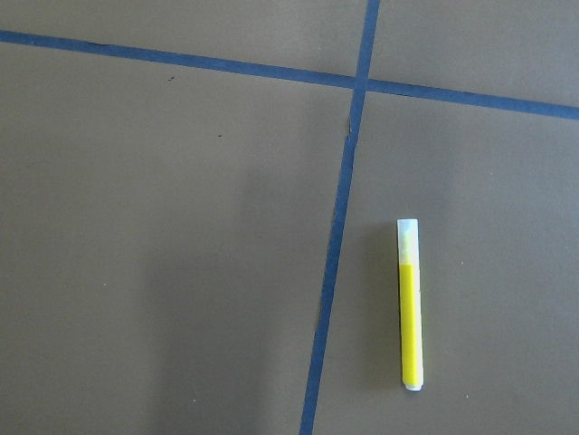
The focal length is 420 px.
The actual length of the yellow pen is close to 13.4 cm.
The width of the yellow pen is 1.7 cm.
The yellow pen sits 32.8 cm from the camera.
